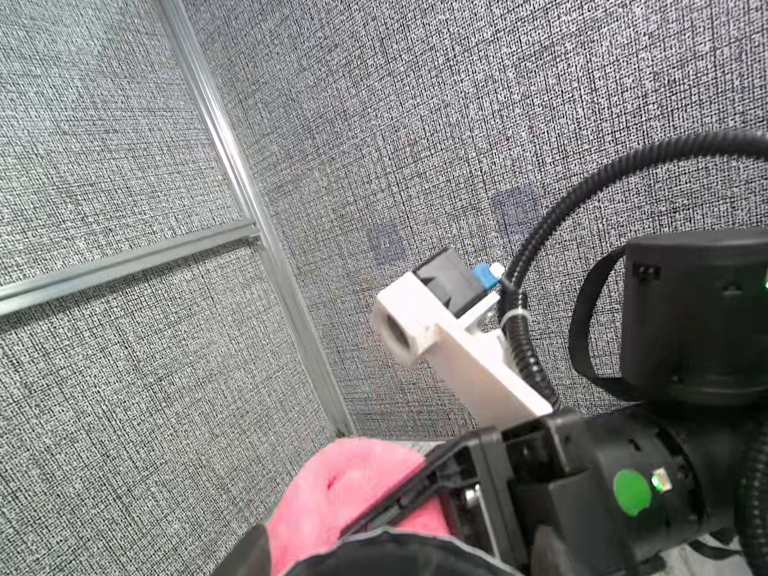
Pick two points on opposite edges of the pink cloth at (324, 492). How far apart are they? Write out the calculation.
Physical size ≈ 2.7 cm
Endpoints: (302, 469), (351, 520)
Apparent size = √((351 - 302)² + (520 - 469)²) = 71 px
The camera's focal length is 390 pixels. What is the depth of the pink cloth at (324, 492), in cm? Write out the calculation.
Depth = focal length × physical size / apparent size = 390 × 2.7 / 71 = 14.8 cm
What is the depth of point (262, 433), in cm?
76.7
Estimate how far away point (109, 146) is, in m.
0.606
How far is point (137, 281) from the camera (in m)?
0.615
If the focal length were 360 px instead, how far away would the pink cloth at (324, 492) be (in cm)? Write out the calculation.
Depth = focal length × physical size / apparent size = 360 × 2.7 / 71 = 13.7 cm
